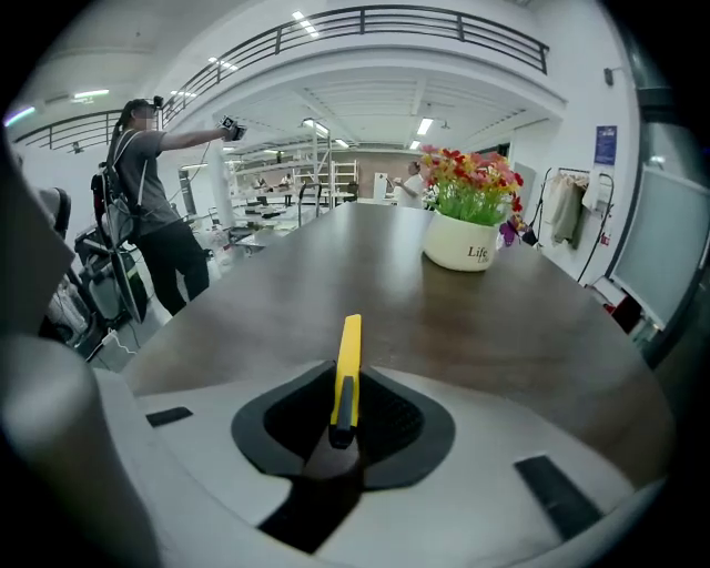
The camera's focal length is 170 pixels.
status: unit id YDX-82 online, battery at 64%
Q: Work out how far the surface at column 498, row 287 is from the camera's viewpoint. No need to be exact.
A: Around 212 mm.
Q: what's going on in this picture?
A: a gripper holds a yellow and black tool over a dark table with a pot of colourful flowers, while people stand in a bright workshop-like room behind it.
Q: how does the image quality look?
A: it's brightly lit but a bit soft, with strong fisheye distortion and dark corners.
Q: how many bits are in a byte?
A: eight bits
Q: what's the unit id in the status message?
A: YDX-82
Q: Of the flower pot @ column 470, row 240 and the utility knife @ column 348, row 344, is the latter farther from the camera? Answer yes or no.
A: No.
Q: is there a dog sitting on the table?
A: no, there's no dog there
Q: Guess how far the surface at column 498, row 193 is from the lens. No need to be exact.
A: 182 mm, roughly.
